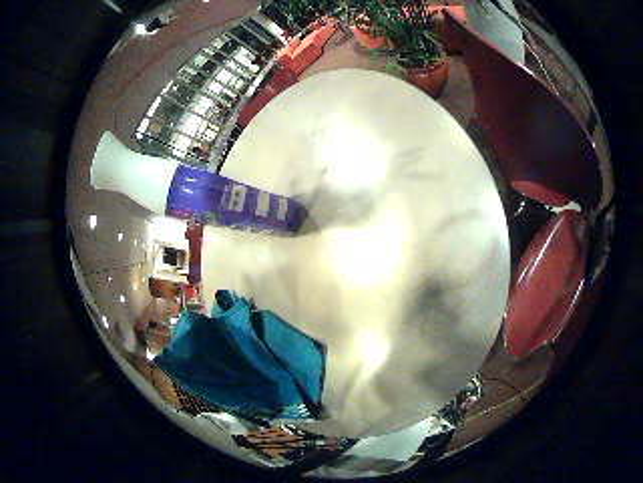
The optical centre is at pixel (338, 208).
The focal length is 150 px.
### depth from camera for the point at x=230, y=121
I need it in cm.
392.6 cm.

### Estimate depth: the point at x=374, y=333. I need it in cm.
10.8 cm.

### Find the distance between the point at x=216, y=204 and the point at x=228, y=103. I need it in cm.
606.4 cm.

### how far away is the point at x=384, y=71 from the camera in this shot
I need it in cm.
144.5 cm.

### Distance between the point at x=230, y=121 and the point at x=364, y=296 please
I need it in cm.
604.6 cm.

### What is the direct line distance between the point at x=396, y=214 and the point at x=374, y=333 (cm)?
11.2 cm.

